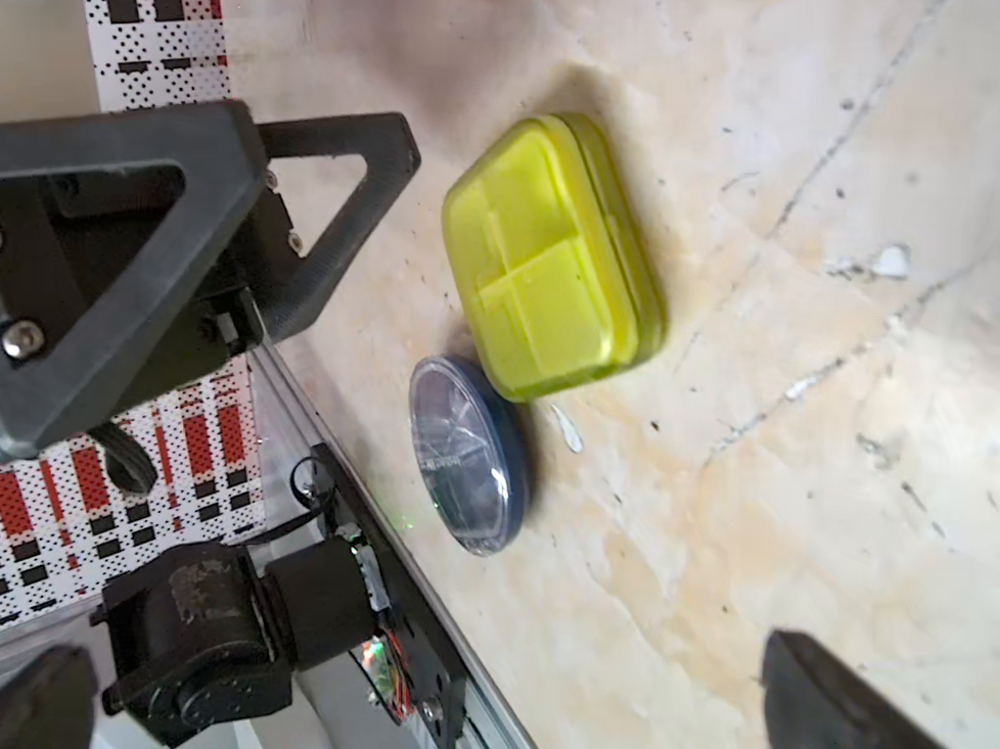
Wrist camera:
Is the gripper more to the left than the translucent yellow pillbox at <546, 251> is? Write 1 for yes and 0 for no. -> 1
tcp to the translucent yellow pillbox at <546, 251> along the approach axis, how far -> Roughly 11.3 centimetres.
